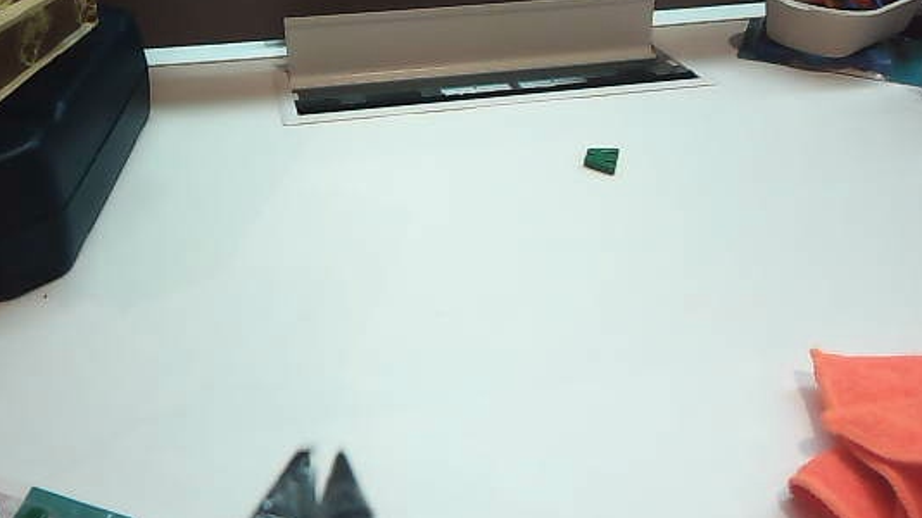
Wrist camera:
sideways move to the cloth @ 872,470 (meters; positive means left) = -0.208
